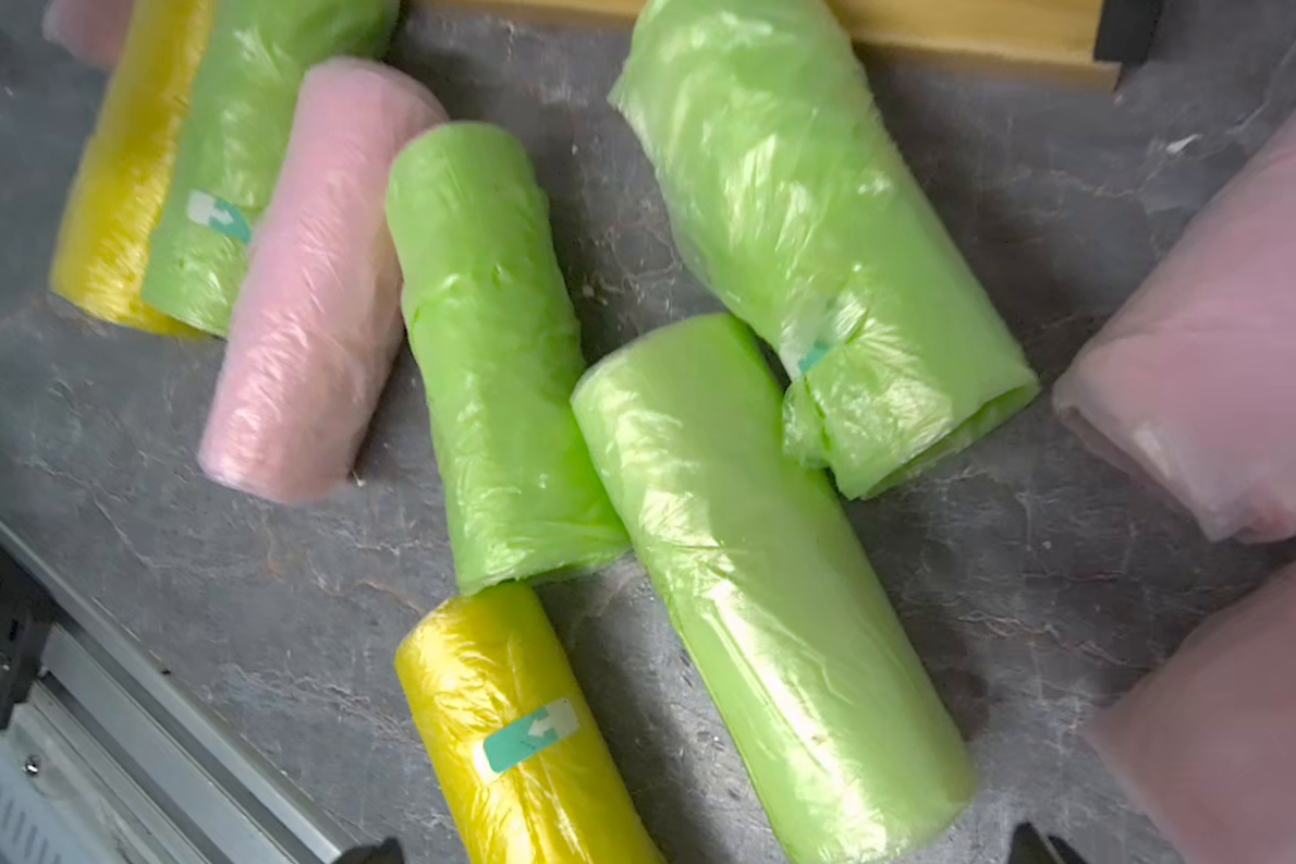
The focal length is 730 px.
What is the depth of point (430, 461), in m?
0.279
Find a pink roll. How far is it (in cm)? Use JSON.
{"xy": [1281, 379], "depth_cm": 14.3}
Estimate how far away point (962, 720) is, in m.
0.205
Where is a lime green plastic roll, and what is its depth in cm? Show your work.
Location: (809, 233)
Opposite edges: (696, 272), (901, 158)
Span in the image = sqrt((901 - 696)^2 + (272 - 158)^2) = 235 px
Physical span: about 6.0 cm
Distance from the camera = focal length * physical span / span in the image = 730 * 6.0 / 235 = 18.6 cm
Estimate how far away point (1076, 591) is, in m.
0.196
